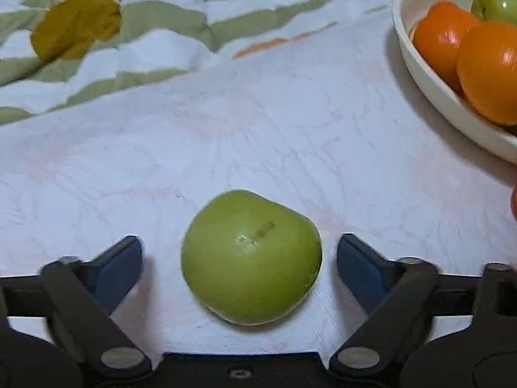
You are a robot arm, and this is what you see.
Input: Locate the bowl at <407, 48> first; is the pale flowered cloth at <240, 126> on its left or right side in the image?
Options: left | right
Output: left
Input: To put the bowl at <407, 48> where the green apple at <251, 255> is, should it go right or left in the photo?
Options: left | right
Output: left
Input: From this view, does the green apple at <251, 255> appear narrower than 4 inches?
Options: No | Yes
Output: Yes
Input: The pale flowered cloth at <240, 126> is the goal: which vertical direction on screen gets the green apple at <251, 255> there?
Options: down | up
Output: up
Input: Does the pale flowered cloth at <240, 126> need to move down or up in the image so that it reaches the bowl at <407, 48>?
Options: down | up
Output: up
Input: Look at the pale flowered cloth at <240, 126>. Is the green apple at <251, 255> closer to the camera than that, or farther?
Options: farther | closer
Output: closer
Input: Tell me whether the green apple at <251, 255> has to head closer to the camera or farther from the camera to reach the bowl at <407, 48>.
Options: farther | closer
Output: farther
